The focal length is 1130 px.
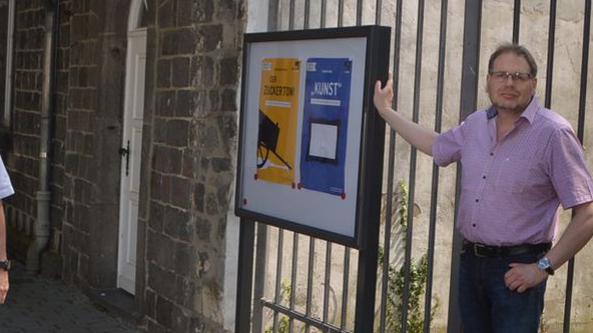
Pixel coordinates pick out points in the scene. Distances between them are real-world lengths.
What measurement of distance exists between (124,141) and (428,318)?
16.4ft

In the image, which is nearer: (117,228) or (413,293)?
(413,293)

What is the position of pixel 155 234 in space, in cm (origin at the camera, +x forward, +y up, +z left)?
(823, -50, 103)

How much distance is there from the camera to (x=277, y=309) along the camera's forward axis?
665 centimetres

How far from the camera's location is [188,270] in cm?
758

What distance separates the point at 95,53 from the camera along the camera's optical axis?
977 centimetres

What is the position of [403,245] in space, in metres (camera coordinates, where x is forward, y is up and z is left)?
(7.62, -0.53, -0.72)

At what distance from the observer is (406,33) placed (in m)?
7.46

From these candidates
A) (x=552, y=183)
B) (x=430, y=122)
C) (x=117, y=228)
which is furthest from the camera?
(x=117, y=228)

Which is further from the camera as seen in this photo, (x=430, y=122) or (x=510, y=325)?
(x=430, y=122)

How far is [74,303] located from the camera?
9.52 meters

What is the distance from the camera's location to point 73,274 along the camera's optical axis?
1024cm

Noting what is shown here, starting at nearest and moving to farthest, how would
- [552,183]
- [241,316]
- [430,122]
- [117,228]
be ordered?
[552,183]
[241,316]
[430,122]
[117,228]

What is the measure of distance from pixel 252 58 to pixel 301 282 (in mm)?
1720

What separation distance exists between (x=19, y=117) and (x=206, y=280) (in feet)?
18.0

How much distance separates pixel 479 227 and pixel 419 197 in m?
3.25

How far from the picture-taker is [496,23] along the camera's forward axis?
7.85 metres

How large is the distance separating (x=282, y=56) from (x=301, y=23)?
122cm

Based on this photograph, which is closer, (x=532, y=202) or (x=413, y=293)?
(x=532, y=202)

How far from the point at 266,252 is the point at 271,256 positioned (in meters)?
0.11

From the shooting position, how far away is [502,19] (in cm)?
788

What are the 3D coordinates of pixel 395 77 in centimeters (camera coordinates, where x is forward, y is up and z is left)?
(579, 46, -51)

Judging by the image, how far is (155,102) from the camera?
27.0 ft
